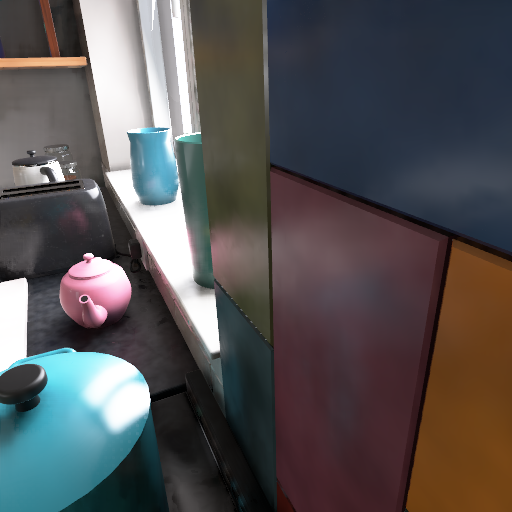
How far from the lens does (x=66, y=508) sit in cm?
24.8

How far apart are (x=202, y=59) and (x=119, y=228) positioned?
99.9 cm

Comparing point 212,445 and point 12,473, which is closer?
point 12,473

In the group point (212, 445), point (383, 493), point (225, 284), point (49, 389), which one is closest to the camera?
point (383, 493)

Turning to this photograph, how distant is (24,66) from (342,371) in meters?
1.421

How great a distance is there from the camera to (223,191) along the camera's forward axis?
35.6cm

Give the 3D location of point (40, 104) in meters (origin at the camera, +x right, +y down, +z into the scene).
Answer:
(-0.821, -0.577, 1.549)

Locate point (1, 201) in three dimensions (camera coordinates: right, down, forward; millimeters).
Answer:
(-550, -118, 879)

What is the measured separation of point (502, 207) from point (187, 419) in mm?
523

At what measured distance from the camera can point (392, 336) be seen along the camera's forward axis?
185 millimetres

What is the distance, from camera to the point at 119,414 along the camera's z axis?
0.304 meters

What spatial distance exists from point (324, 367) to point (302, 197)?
10.5 cm

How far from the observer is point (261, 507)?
16.15 inches

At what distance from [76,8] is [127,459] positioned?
1.555 m

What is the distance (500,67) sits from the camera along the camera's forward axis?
0.381ft

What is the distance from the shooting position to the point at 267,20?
0.751 feet

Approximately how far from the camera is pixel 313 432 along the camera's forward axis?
285 mm

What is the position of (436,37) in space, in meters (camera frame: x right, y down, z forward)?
(0.059, -0.071, 0.133)

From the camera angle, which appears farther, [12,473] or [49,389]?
[49,389]

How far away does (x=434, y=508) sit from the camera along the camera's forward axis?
7.17 inches

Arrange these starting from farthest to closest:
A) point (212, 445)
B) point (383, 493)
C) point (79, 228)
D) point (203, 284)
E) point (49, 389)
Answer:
point (79, 228), point (203, 284), point (212, 445), point (49, 389), point (383, 493)

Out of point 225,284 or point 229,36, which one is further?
point 225,284

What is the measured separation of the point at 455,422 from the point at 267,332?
181mm
